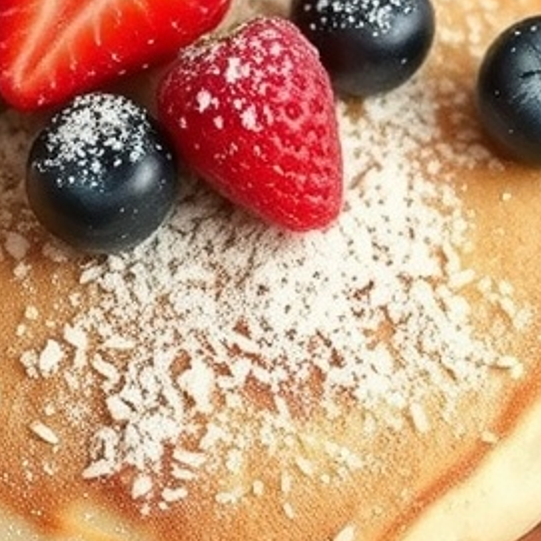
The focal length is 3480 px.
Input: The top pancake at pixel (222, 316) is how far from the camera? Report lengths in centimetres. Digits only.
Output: 34.9
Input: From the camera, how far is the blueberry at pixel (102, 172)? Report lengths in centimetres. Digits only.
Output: 34.0
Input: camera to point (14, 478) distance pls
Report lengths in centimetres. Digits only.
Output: 34.5
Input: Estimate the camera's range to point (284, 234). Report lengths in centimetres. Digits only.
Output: 35.2
